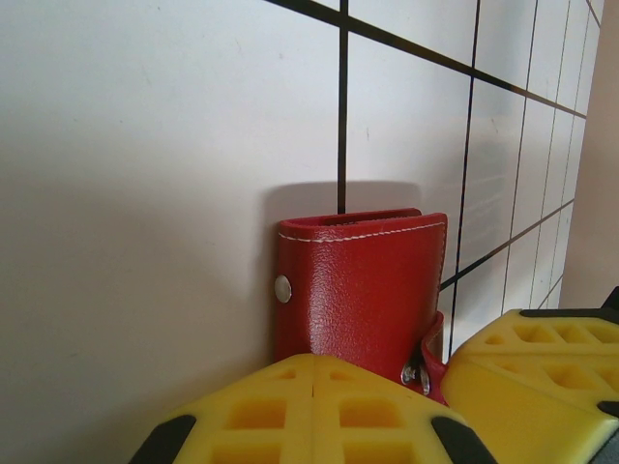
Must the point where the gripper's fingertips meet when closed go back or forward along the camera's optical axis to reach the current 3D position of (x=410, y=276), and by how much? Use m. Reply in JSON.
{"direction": "forward", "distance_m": 0.022}

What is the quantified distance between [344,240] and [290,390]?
0.037 m

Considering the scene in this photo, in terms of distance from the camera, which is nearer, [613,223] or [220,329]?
[220,329]

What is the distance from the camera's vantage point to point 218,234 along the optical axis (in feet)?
0.274

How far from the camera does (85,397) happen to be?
67 millimetres

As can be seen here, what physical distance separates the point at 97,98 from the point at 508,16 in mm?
220

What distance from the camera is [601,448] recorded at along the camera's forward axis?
0.304 feet

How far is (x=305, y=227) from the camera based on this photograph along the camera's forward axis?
0.287 feet

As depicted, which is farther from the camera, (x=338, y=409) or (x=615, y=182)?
(x=615, y=182)

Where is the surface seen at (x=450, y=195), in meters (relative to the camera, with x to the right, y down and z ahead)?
(0.066, -0.018, 0.177)

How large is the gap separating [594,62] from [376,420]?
53.7 centimetres

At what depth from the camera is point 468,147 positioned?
0.186 meters

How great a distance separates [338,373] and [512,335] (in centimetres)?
7.1

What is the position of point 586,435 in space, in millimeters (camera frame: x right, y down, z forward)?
(68, 49, 93)

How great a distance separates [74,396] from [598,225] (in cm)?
62.0

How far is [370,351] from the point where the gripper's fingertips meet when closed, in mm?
22

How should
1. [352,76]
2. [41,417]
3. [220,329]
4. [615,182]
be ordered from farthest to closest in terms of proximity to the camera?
1. [615,182]
2. [352,76]
3. [220,329]
4. [41,417]

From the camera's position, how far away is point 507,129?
0.229 metres

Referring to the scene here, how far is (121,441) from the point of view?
74 millimetres

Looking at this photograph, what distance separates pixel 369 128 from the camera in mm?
121

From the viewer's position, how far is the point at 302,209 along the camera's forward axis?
0.337 feet

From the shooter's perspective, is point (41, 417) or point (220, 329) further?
point (220, 329)

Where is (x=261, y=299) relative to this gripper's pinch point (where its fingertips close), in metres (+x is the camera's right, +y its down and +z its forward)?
(-0.013, -0.018, 0.003)

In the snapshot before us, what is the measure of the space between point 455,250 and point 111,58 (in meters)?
0.171

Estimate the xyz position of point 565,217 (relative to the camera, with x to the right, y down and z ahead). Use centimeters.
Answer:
(30.1, -1.9, 44.2)

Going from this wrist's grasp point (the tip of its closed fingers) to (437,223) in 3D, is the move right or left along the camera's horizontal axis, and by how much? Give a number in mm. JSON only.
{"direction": "right", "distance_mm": 40}

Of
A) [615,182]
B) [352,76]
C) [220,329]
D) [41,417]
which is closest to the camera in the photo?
[41,417]
